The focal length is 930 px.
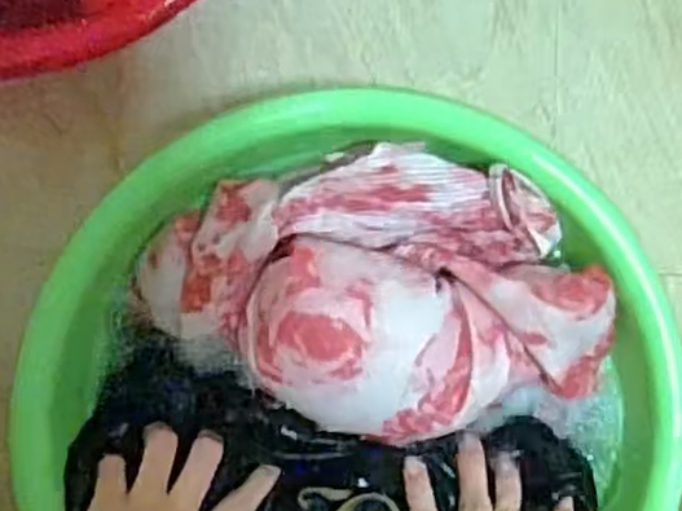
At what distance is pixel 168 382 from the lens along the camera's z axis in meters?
0.538

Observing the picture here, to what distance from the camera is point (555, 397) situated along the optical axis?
1.788 ft

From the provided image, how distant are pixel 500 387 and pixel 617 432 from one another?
0.086 meters

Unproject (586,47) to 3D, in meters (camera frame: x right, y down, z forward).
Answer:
(0.171, -0.144, 0.644)

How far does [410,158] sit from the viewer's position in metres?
0.504

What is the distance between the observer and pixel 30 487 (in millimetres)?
492

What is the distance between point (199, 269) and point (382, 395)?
0.399ft

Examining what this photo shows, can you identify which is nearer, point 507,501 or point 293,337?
point 293,337

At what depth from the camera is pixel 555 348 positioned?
0.520 m

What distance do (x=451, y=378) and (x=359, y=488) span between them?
0.330 ft

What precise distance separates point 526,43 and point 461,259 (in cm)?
20.1

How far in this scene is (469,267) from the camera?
52.0 centimetres

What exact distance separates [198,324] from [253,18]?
8.96 inches

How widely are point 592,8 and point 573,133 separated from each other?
0.088 meters

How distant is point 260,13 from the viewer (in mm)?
638

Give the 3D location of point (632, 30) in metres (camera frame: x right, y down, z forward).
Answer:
(0.203, -0.156, 0.644)

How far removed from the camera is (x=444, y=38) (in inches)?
25.29

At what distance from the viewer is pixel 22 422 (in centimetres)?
49.3

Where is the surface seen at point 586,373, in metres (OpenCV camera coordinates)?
(0.146, 0.070, 0.542)
